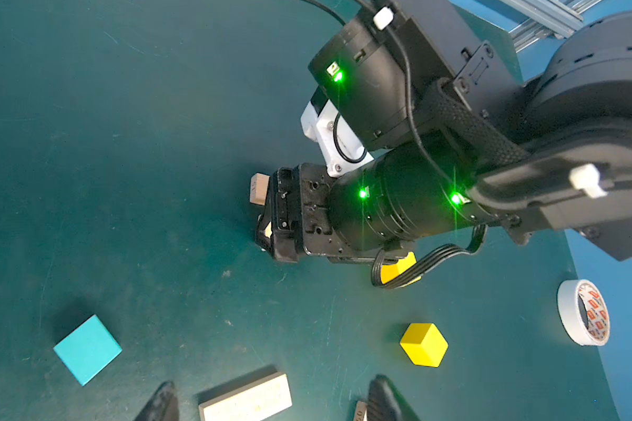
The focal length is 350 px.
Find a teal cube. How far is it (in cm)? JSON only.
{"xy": [89, 348], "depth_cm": 23.2}
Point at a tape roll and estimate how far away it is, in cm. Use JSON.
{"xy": [583, 311], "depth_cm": 55.4}
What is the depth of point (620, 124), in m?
0.12
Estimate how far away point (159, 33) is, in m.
0.35
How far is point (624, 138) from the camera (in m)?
0.12
